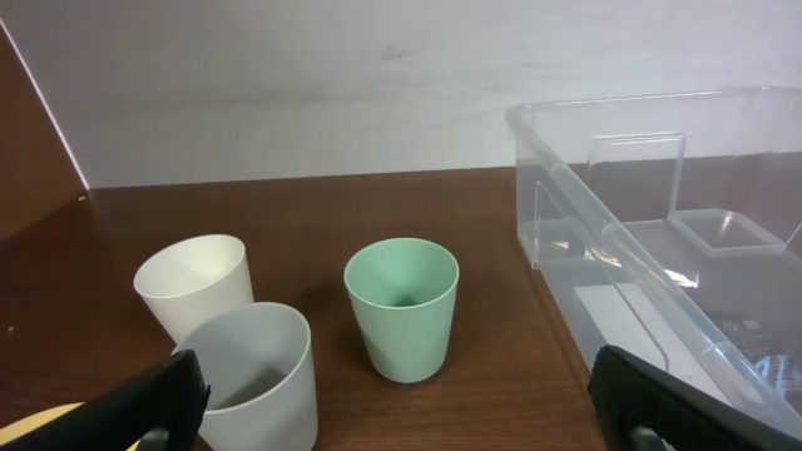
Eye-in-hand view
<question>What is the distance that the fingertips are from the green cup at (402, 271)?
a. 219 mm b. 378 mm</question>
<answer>a. 219 mm</answer>
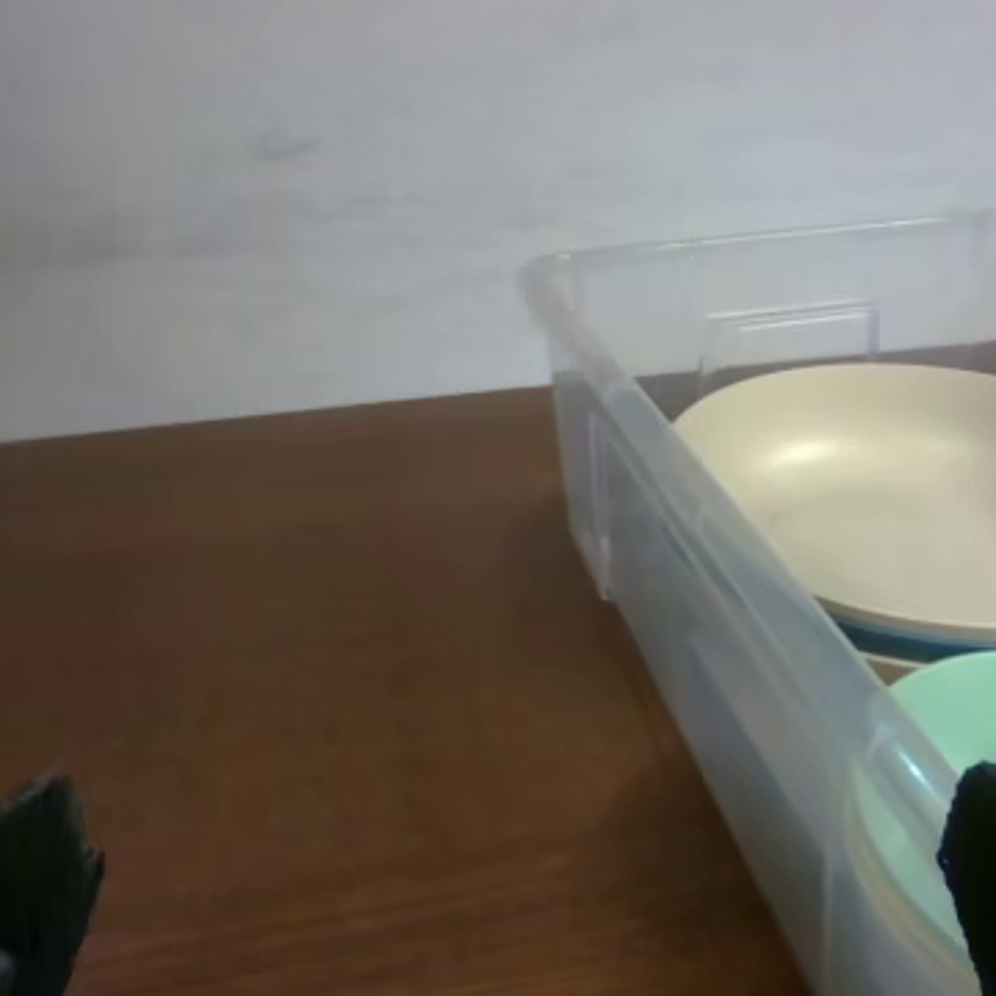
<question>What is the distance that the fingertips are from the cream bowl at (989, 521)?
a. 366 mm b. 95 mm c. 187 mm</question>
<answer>a. 366 mm</answer>
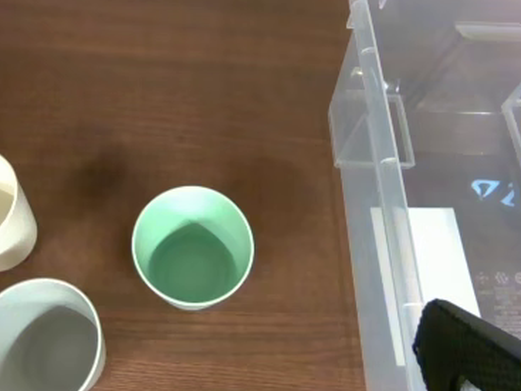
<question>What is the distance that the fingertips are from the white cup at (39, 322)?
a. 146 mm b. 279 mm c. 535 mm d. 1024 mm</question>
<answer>b. 279 mm</answer>
